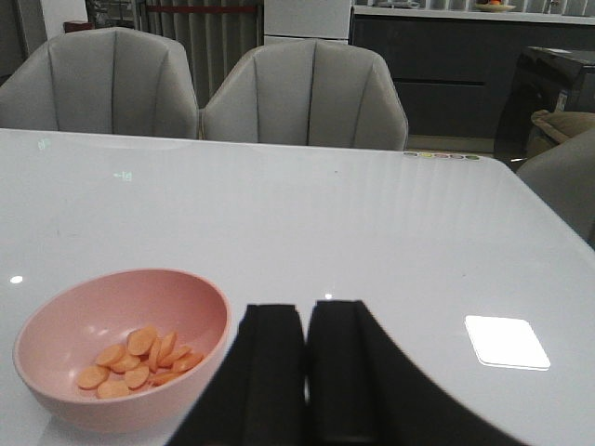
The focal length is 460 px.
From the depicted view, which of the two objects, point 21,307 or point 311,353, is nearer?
point 311,353

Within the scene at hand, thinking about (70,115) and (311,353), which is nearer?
(311,353)

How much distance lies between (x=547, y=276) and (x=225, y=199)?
40.3cm

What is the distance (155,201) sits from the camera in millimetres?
624

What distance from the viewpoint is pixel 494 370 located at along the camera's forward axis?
363 millimetres

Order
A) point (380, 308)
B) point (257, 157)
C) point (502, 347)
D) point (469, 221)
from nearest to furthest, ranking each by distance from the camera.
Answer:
point (502, 347) < point (380, 308) < point (469, 221) < point (257, 157)

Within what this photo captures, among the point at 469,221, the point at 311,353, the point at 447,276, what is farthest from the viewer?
the point at 469,221

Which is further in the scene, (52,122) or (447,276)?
(52,122)

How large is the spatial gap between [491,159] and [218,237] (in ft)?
1.812

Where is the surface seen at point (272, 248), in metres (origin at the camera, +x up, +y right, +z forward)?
(-0.041, -0.025, 0.520)

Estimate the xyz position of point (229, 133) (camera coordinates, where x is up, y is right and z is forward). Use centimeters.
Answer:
(18.6, -15.5, 107.8)

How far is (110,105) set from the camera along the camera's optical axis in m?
1.163

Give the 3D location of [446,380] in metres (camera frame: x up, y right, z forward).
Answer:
(-0.128, 0.116, 0.352)

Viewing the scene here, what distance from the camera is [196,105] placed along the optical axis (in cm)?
106.8

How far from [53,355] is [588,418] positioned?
1.247 feet

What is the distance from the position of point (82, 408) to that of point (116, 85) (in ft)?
3.417

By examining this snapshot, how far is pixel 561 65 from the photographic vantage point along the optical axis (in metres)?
1.655

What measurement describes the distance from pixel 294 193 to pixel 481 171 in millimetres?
338

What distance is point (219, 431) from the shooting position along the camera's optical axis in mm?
70

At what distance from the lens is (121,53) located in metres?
1.141

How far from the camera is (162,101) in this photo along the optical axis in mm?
1095

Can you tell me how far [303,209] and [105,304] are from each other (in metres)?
0.310

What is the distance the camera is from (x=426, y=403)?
7.4cm
